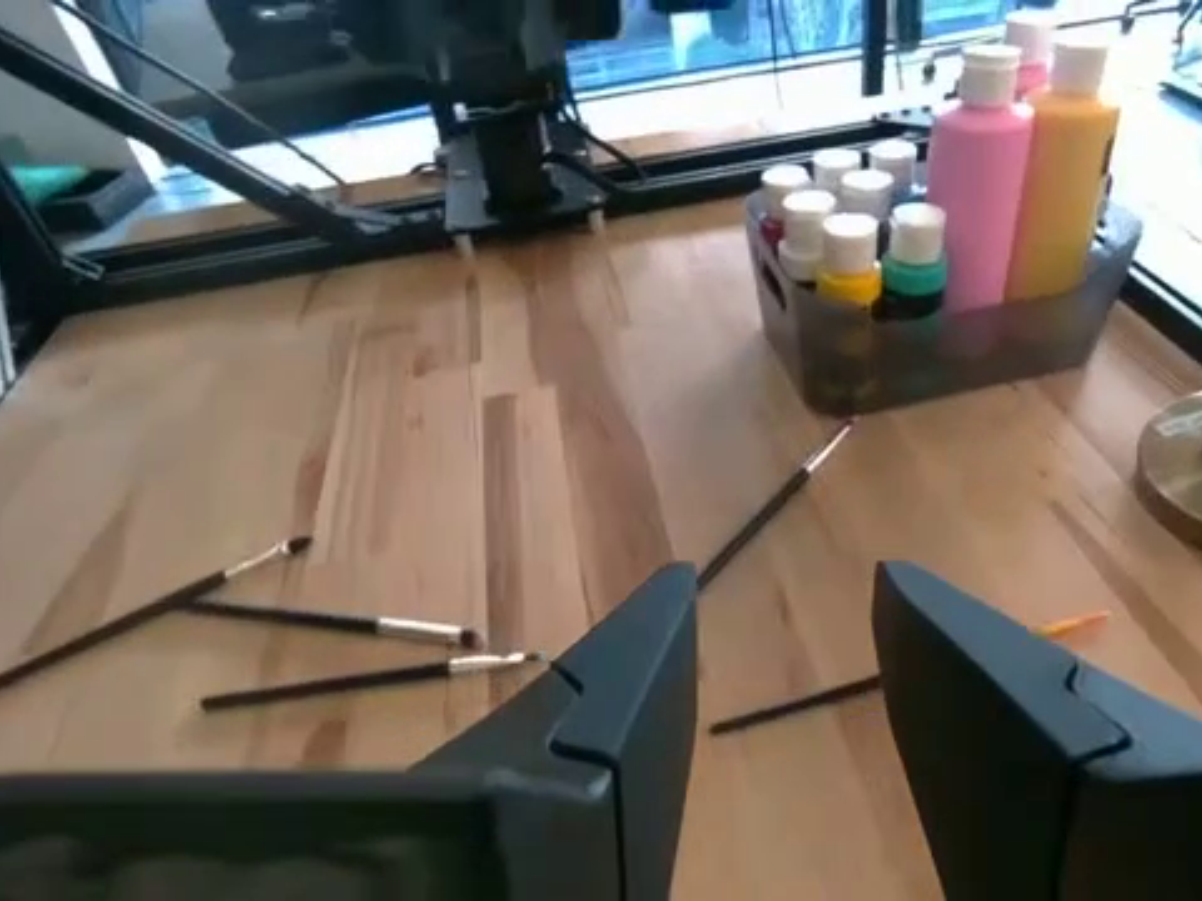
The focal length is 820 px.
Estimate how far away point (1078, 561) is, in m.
0.362
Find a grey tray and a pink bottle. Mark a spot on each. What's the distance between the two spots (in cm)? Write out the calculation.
Grey tray: pixel (865, 364), depth ≈ 42.9 cm
Pink bottle: pixel (982, 128), depth ≈ 39.3 cm
Difference across the image ≈ 12.2 cm
Depth difference = 42.9 − 39.3 = 3.6 cm
Distance = √(difference across the image² + depth difference²) = √(12.2² + 3.6²) = 12.7 cm
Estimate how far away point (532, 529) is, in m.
0.403
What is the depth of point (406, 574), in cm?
38.5
